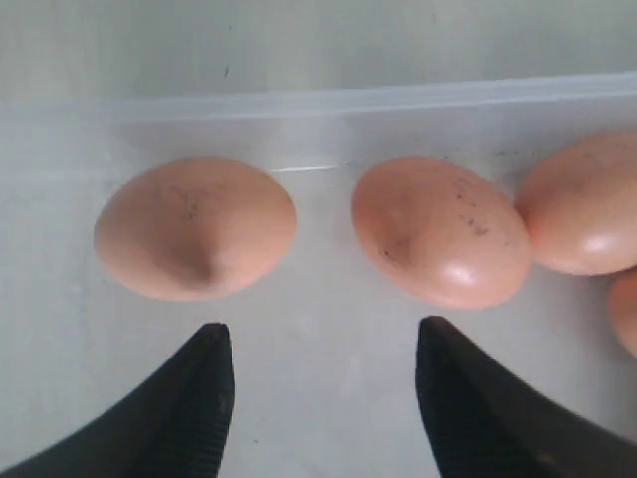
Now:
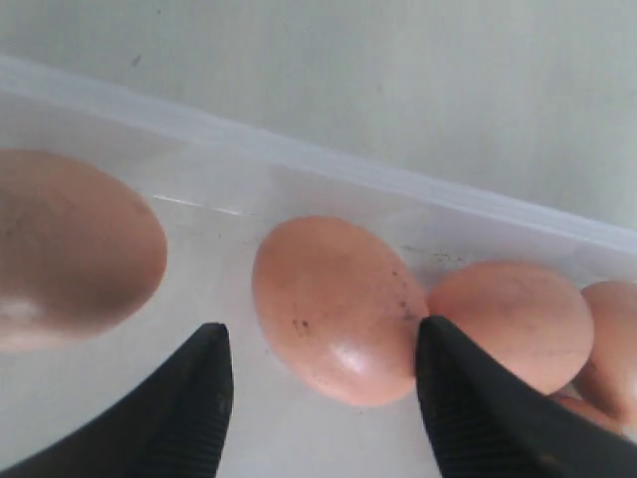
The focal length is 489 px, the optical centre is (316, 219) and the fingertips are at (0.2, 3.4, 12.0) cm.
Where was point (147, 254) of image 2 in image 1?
[280, 213]
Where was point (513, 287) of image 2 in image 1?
[587, 163]
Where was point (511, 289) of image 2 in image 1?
[584, 166]
